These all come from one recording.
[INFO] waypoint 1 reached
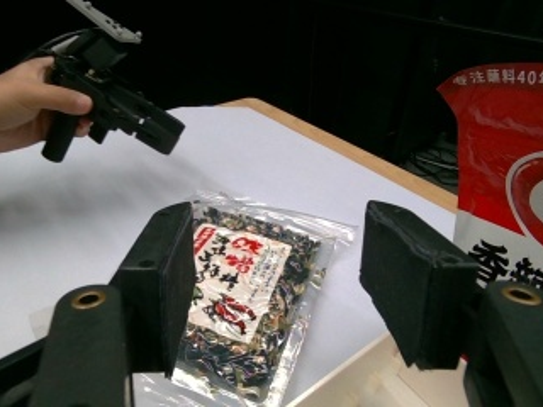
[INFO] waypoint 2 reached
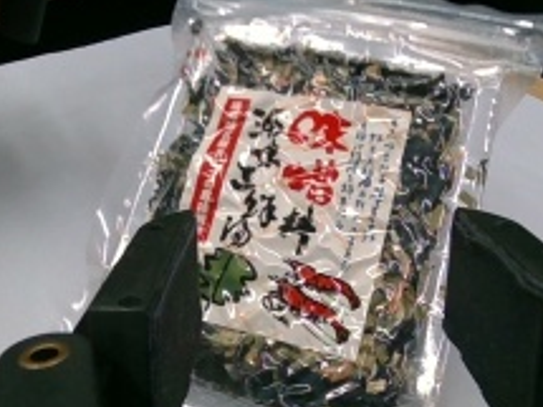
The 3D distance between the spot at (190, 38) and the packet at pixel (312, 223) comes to 13 centimeters.
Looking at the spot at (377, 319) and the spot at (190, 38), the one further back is the spot at (190, 38).
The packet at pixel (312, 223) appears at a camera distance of 24 centimeters.
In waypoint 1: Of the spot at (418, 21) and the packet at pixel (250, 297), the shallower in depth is the packet at pixel (250, 297).
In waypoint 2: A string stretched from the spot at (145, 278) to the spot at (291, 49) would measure 22 centimeters.
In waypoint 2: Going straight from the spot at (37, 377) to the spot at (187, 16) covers 27 centimeters.
